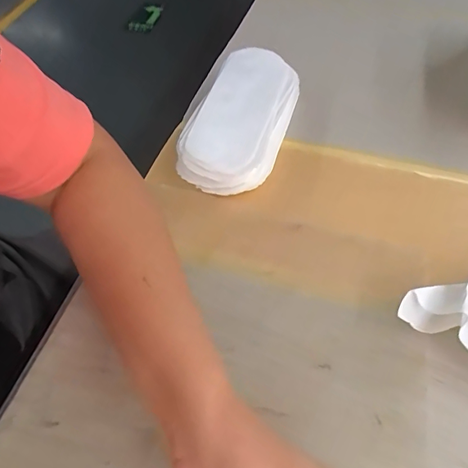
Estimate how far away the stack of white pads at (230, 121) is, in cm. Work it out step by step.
Endpoints: (281, 58), (200, 190)
Real size: about 16.7 cm
Size in pixels = sqrt((281 - 200)^2 + (190 - 58)^2) = 155 px
Focal length: about 430 px
Distance from the camera = focal length * real size / size in pixels = 430 * 16.7 / 155 = 46.3 cm
